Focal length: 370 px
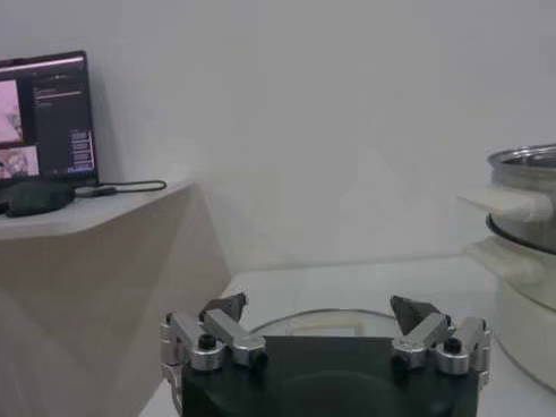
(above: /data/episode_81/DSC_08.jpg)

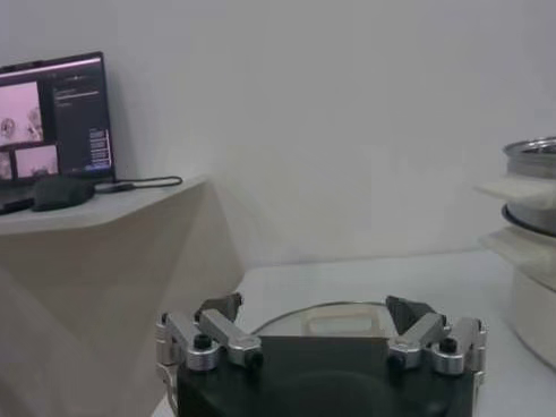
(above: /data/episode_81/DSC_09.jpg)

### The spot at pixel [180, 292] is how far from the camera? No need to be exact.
85 centimeters.

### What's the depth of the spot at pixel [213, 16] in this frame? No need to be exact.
71 centimeters.

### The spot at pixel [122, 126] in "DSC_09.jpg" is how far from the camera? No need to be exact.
80 centimeters.

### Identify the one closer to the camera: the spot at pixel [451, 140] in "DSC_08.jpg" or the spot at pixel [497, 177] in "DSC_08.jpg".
The spot at pixel [497, 177] in "DSC_08.jpg".

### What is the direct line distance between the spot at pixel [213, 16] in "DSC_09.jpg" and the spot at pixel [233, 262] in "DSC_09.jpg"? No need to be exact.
49 centimeters.

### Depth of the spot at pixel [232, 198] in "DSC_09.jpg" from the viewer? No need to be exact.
78 centimeters.

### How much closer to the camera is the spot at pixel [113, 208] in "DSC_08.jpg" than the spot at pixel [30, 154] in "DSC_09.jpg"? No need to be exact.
29 centimeters.

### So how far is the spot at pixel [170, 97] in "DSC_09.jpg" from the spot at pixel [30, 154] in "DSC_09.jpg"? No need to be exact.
31 centimeters.

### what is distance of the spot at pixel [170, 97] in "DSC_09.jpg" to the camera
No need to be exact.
76 centimeters.

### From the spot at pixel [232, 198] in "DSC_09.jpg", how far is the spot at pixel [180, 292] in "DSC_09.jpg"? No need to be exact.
25 centimeters.

